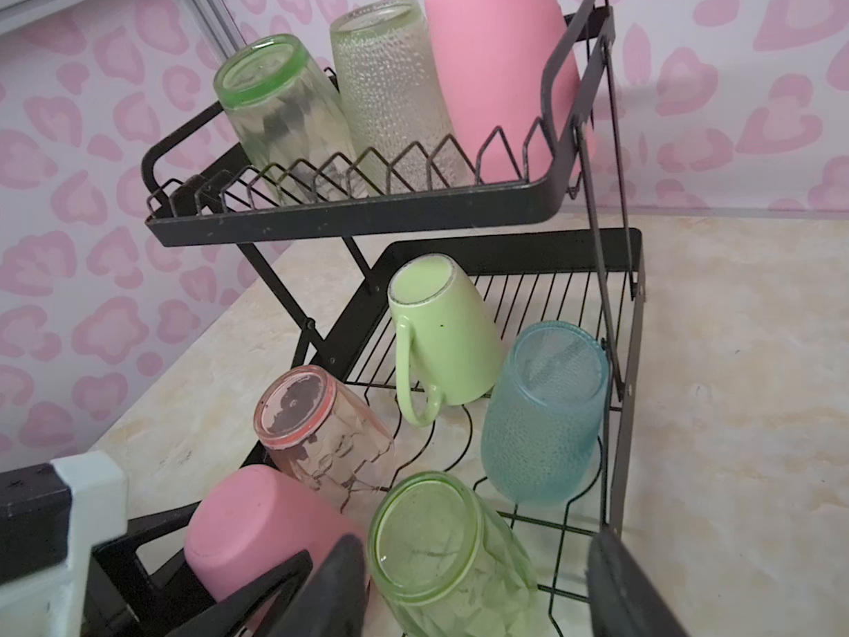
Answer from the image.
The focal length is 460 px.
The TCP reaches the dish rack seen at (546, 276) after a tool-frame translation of 0.085 m to the right, 0.119 m down and 0.389 m forward.
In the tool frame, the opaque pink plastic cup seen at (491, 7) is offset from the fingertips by 0.012 m to the right, 0.102 m up and 0.185 m forward.
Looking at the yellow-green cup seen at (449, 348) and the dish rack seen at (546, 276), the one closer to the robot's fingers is the yellow-green cup.
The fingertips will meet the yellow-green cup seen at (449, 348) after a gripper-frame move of 0.013 m to the left, 0.111 m down and 0.245 m forward.
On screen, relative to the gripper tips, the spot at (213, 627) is lower.
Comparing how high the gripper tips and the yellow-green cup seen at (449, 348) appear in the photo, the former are lower.
